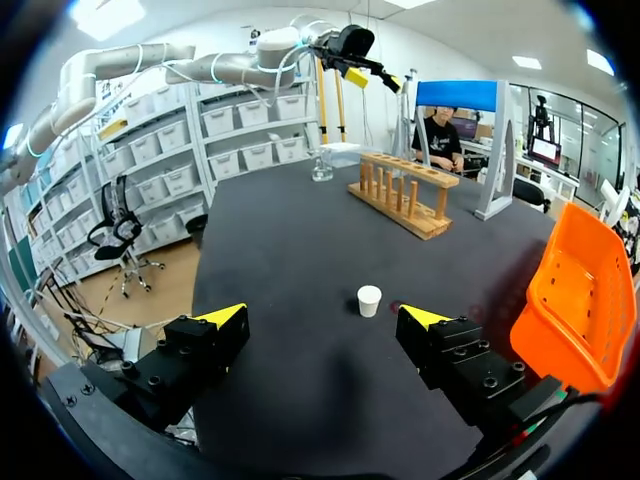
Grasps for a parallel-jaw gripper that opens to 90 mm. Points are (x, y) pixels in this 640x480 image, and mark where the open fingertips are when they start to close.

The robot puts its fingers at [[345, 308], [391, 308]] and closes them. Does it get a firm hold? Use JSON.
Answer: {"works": true}

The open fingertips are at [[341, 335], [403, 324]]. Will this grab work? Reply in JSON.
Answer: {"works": false, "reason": "misses"}

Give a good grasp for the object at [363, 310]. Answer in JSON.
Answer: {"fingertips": [[347, 308], [390, 306]]}

